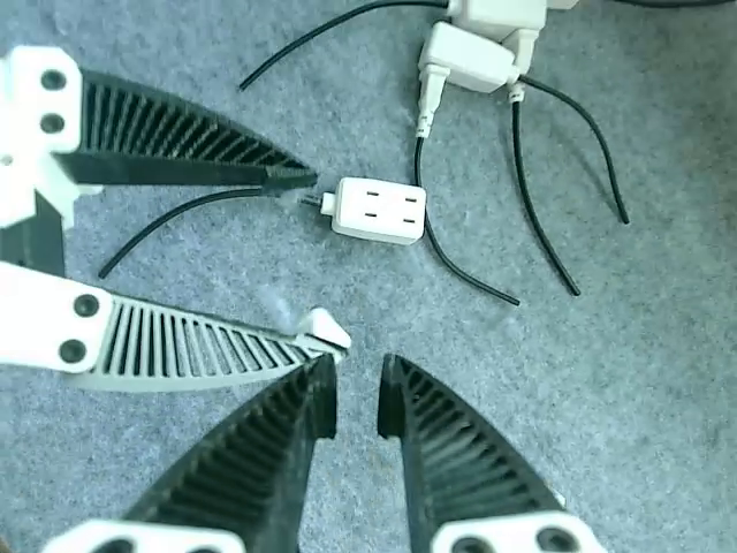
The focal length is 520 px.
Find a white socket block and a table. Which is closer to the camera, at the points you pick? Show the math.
White socket block: pixel (378, 210), depth ≈ 28.2 cm
Table: pixel (645, 345), depth ≈ 34.8 cm
Depths: 28.2 < 34.8
Answer: white socket block
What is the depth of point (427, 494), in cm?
8.4
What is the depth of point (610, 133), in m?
0.34
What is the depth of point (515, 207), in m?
0.33
